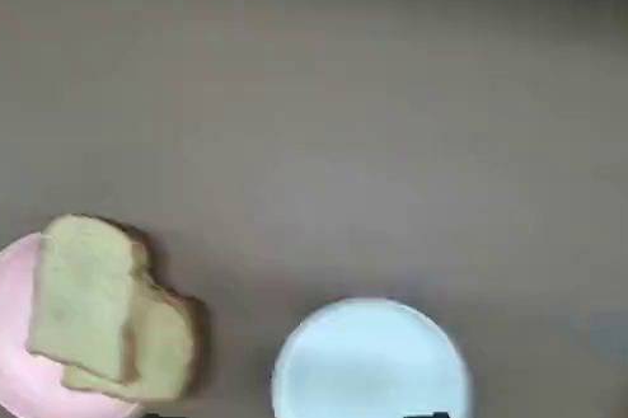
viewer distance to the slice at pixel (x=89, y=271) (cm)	44.5
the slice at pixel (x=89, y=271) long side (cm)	13.9
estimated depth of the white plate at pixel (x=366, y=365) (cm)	48.7
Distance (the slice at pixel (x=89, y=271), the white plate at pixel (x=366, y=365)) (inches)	10.8
